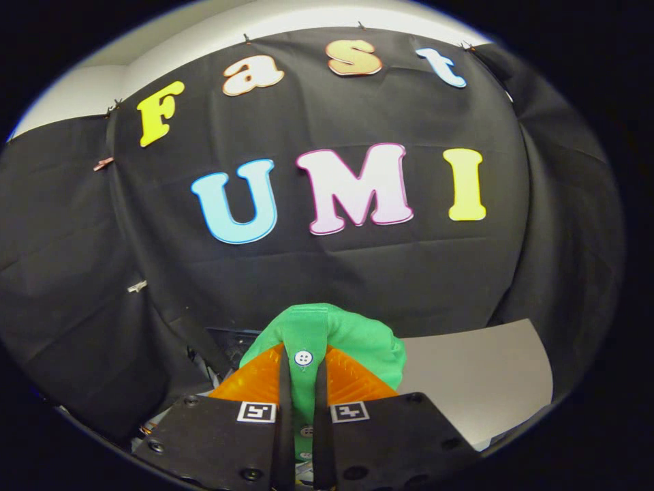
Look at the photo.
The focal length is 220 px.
How far off is the black cloth wall at pixel [341, 273] from whoever took this picture? Tell me briefly.
The black cloth wall at pixel [341, 273] sits 80.9cm from the camera.
i need the depth for the green garment at pixel [341, 334]
Tell me briefly.
The depth of the green garment at pixel [341, 334] is 13.7cm.
Pixel [165, 357] or pixel [233, 201]: which one is farther away from the camera? Tell me briefly.
Comparing how far pixel [165, 357] and pixel [233, 201] are from the camera, the farther is pixel [165, 357].
